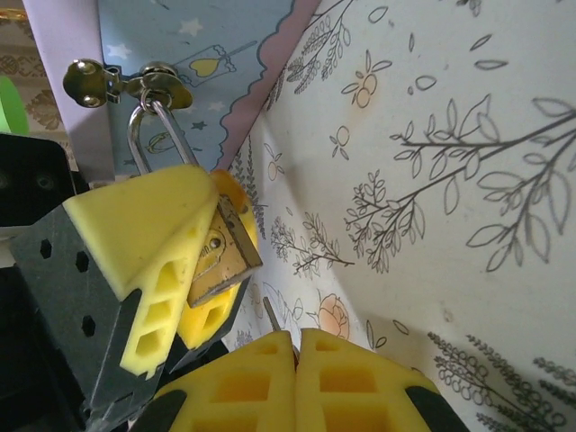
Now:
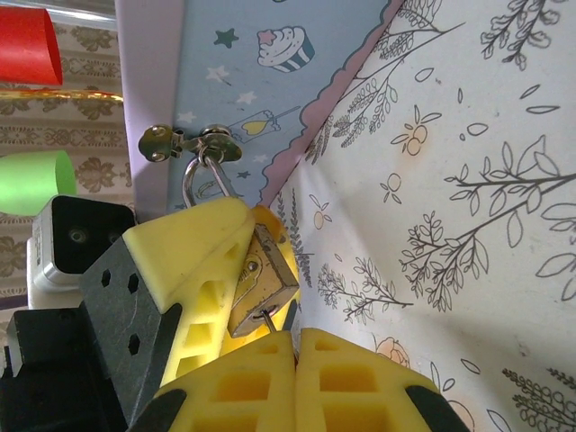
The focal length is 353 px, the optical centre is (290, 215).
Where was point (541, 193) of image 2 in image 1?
[480, 159]
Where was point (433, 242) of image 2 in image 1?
[375, 203]
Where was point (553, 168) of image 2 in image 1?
[493, 133]
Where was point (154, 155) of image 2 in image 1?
[86, 98]
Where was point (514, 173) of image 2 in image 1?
[456, 135]
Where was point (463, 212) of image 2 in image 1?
[406, 174]
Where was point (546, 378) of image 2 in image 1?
[464, 343]
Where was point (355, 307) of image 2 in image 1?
[303, 262]
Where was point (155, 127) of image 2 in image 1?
[81, 62]
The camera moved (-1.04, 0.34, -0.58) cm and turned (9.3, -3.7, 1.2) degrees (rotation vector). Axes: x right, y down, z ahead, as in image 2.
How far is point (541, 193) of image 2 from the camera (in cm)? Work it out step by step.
Match in image 1: (480, 159)
Lens distortion: small
Without the rotation = (480, 159) rotated by (-9.3, 3.7, -1.2) degrees = (507, 211)
Disparity in x = 507 − 541 = -34 px
Pixels from centre = 507 − 290 = 217 px
Depth = (focal length × move right − pixels from centre × move ahead) / disparity = (353 × (-1.04) − 217 × (-0.58)) / (-34) = (-367.12 − (-125.86)) / (-34) = -241.26 / (-34) = 7.1 cm
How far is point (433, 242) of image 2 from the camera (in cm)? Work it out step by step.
Match in image 1: (375, 203)
Lens distortion: small
Without the rotation = (375, 203) rotated by (-9.3, 3.7, -1.2) degrees = (401, 259)
Disparity in x = 401 − 433 = -32 px
Pixels from centre = 401 − 290 = 111 px
Depth = (focal length × move right − pixels from centre × move ahead) / disparity = (353 × (-1.04) − 111 × (-0.58)) / (-32) = (-367.12 − (-64.38)) / (-32) = -302.74 / (-32) = 9.5 cm
